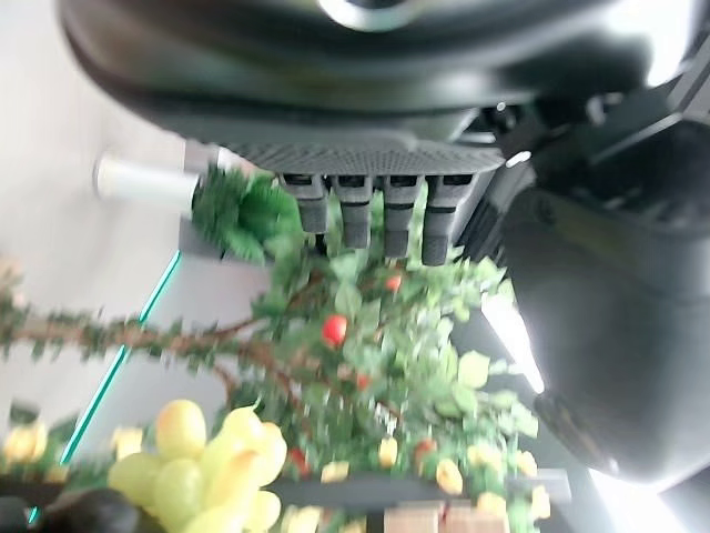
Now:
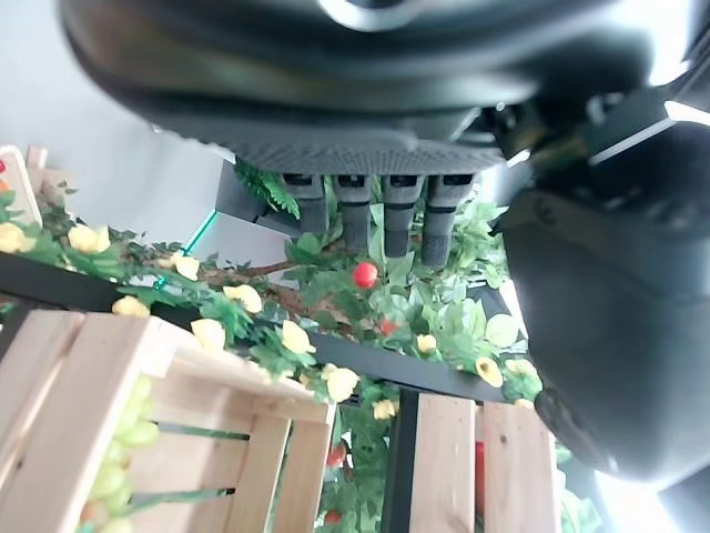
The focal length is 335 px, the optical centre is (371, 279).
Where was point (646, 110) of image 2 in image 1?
on the gripper
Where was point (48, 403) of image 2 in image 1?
out of view
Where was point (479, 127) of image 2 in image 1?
on the gripper
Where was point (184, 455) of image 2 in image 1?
out of view
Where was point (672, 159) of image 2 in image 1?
on the gripper
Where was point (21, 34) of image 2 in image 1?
out of view
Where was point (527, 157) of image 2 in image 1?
on the gripper
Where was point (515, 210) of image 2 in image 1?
on the gripper
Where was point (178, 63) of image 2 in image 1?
on the gripper
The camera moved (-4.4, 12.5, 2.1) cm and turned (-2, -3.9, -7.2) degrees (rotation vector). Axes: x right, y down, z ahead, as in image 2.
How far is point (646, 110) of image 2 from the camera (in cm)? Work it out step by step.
Match in image 1: it moves with the camera, so can't triangulate
Estimated depth ≈ 5.0 cm
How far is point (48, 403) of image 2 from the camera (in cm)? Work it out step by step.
Match in image 1: out of view, so can't triangulate
Estimated depth ≈ 20.6 cm
